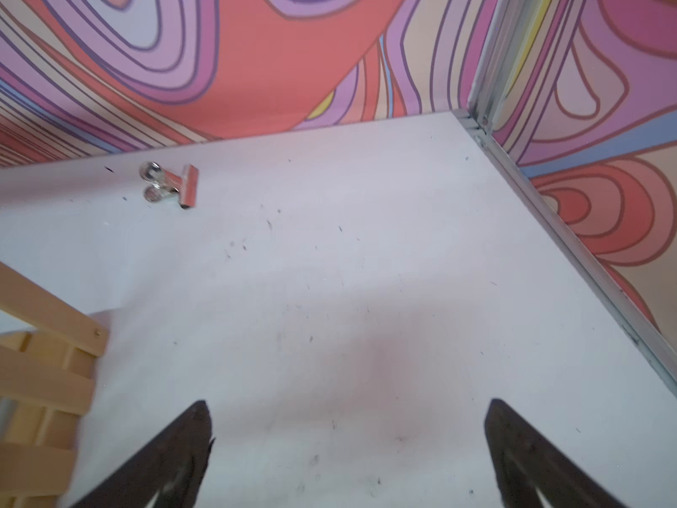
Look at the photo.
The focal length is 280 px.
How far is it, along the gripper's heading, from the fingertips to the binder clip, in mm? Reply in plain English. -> 256mm ahead.
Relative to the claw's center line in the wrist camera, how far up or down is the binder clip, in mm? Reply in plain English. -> A correction of 10mm up.
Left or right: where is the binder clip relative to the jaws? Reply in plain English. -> left
